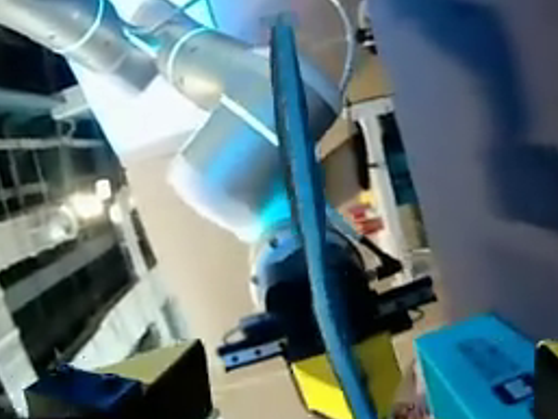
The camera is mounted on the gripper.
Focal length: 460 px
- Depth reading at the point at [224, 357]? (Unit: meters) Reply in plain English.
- 0.27 meters, roughly.
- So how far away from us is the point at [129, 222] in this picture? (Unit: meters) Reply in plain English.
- The camera is 7.68 meters from the point at [129, 222].
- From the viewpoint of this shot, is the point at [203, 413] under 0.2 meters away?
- Yep
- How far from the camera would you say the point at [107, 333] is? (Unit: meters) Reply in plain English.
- The point at [107, 333] sits about 6.57 meters away.
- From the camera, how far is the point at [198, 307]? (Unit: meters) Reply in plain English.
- 2.63 meters from the camera.
